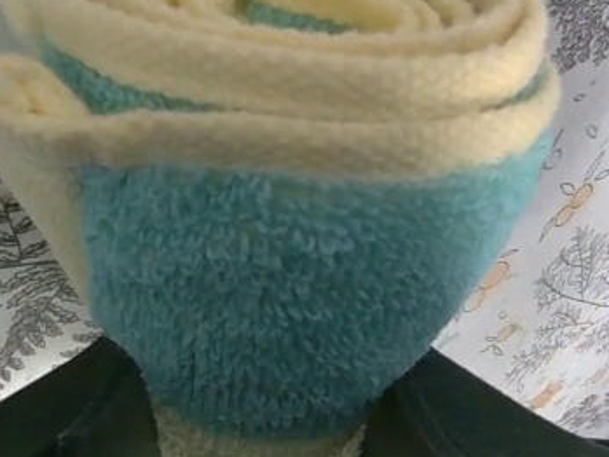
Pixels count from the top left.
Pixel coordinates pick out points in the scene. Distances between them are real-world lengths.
How far apart, point to point, are the point at <520, 114> and the point at <459, 358>? Answer in a sentence. The distance is about 175 mm.
Point to a yellow towel. <285, 129>
Tell me the distance from the camera to the point at <297, 147>. Tell me briefly. Around 85 mm.
